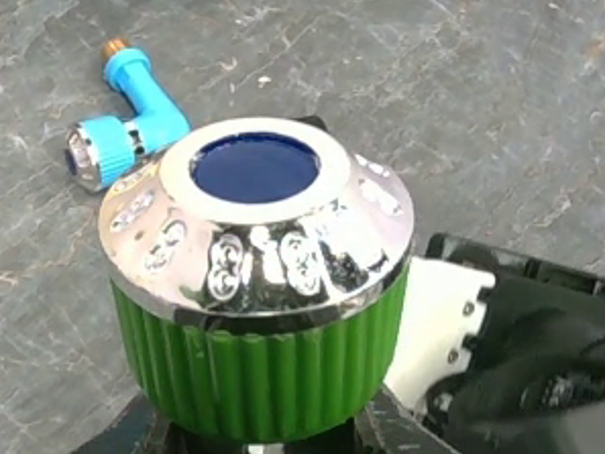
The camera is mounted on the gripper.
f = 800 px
The distance between the lens and the green faucet at (255, 294) is 85 mm.
The spot at (347, 347) appears at a camera distance of 91 mm.
The estimated depth of the spot at (247, 190) from the camera is 92 mm.
From the viewpoint of this photo, the spot at (188, 263) is 86 mm away.
The spot at (280, 345) appears at a camera distance of 87 mm.
The spot at (557, 286) appears at a camera distance of 335 mm.
The distance between the lens and the spot at (396, 210) is 96 mm.
From the viewpoint of this photo, the spot at (216, 60) is 522 mm away.
